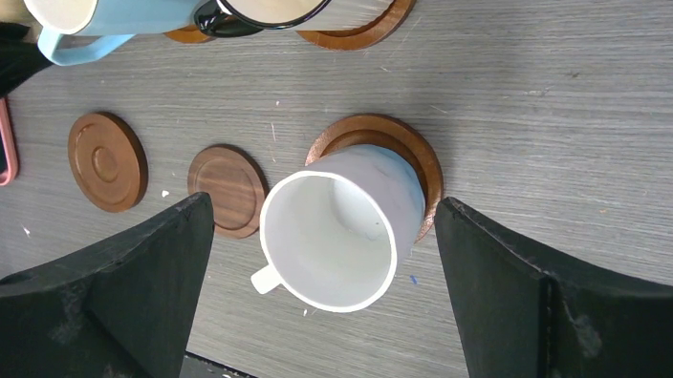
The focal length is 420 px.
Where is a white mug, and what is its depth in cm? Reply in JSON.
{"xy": [343, 210], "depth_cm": 33.1}
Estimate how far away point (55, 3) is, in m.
0.257
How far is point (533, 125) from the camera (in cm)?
26.6
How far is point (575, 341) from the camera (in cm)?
6.5
